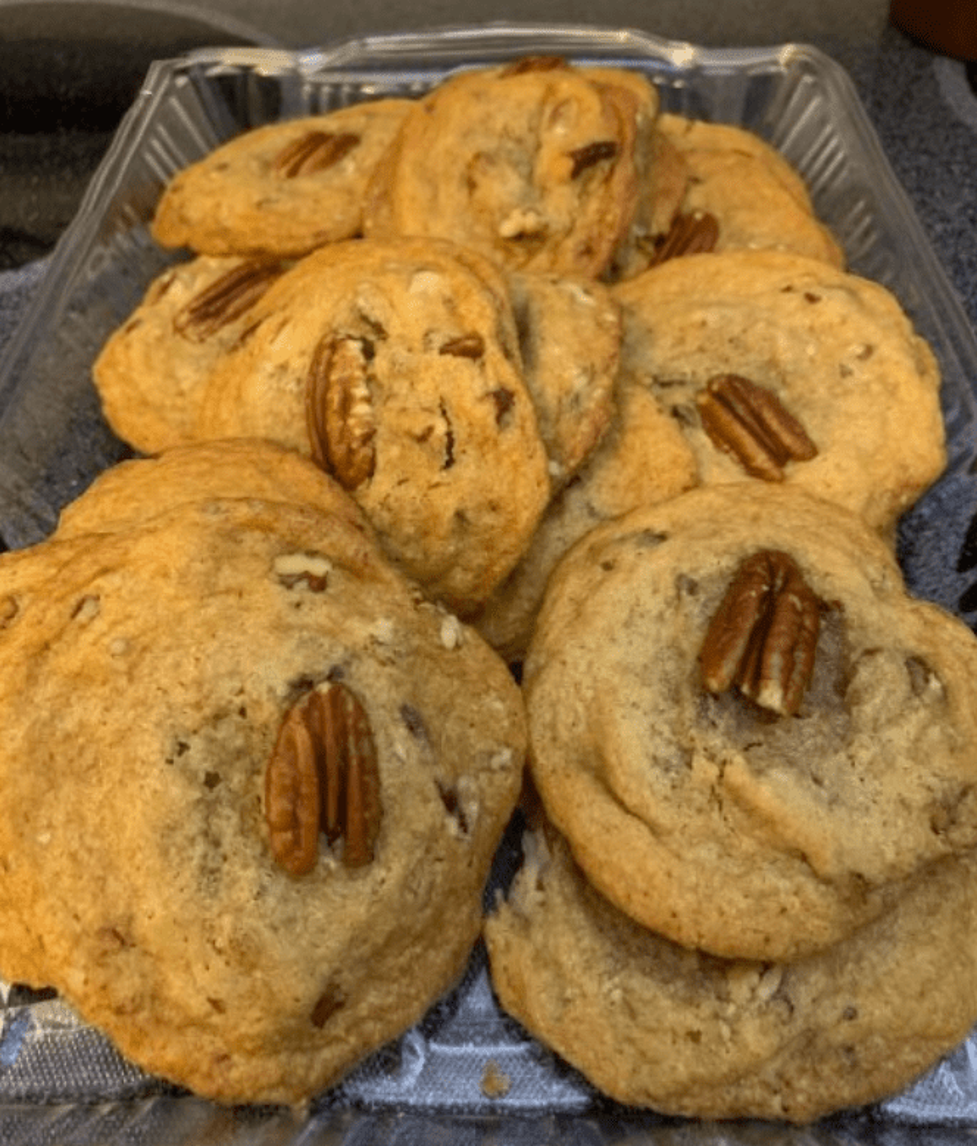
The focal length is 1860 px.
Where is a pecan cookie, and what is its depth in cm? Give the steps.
Position in the image: (400, 402)
Opposite edges: (295, 267), (518, 555)
Size in pixels = √((518 − 295)² + (555 − 267)²) = 364 px
Physical size ≈ 6.9 cm
Depth = focal length × physical size / size in pixels = 1860 × 6.9 / 364 = 35.3 cm
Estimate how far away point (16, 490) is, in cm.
41.0
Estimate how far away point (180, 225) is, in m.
0.430
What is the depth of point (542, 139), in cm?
40.2
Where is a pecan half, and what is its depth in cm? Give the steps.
Position in the image: (322, 781)
Opposite edges: (311, 870), (333, 683)
Size in pixels = √((333 − 311)² + (870 − 683)²) = 188 px
Physical size ≈ 3.2 cm
Depth = focal length × physical size / size in pixels = 1860 × 3.2 / 188 = 31.7 cm
